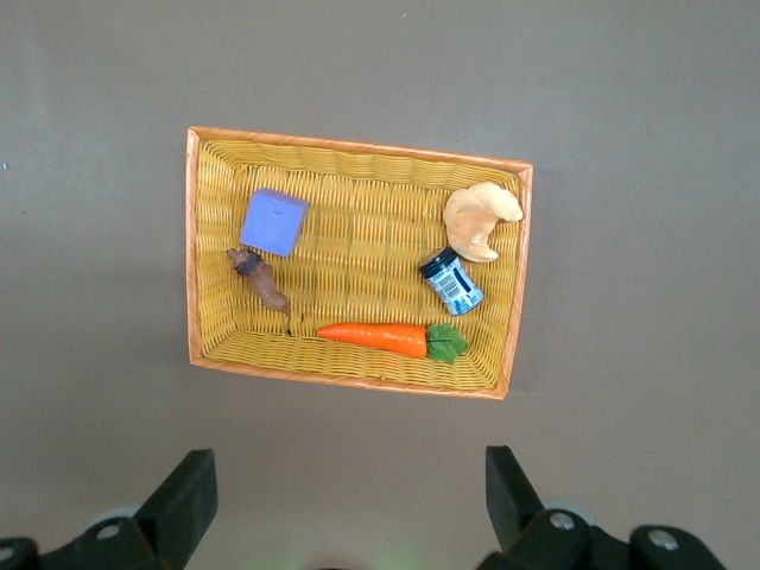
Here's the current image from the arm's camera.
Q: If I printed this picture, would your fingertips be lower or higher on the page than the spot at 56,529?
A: higher
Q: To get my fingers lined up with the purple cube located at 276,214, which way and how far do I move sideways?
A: left by 10.6 centimetres
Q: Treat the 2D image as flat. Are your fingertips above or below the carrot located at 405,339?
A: below
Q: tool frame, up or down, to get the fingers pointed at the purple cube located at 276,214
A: up
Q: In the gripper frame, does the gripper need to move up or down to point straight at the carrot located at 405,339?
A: down
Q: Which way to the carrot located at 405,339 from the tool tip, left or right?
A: right
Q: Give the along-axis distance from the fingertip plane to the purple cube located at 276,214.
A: 36.7 centimetres
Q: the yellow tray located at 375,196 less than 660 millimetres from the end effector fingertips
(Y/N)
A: Y
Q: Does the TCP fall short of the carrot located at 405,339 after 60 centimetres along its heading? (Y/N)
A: N
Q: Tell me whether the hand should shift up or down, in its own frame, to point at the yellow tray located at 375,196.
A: up
